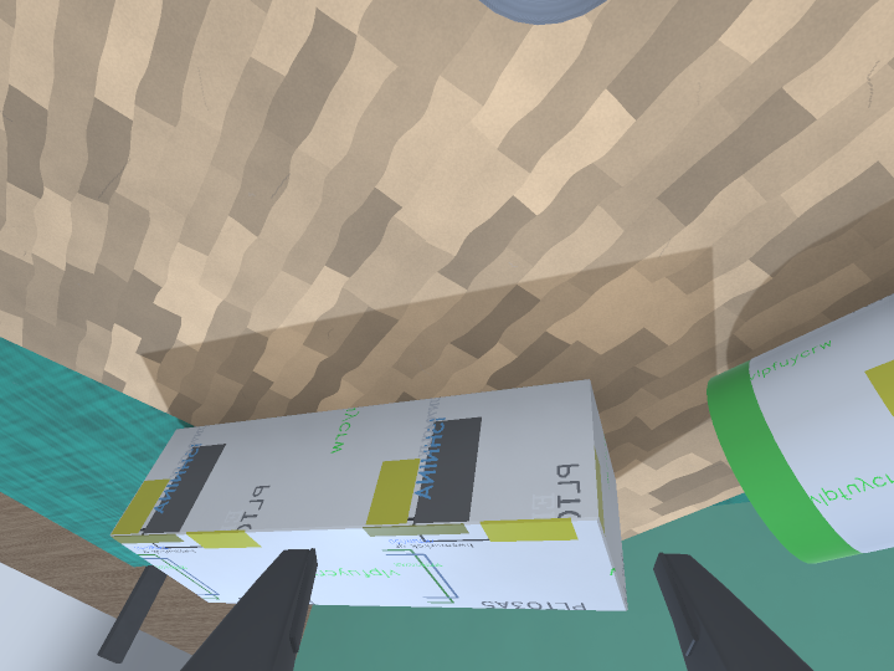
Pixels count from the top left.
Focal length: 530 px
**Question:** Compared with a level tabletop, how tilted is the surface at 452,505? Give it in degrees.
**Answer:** 90°

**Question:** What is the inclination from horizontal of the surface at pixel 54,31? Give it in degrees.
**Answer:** 0°

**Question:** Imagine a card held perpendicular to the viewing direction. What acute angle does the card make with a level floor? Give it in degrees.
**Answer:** 44°

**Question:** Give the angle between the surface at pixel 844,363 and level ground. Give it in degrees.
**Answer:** 88°

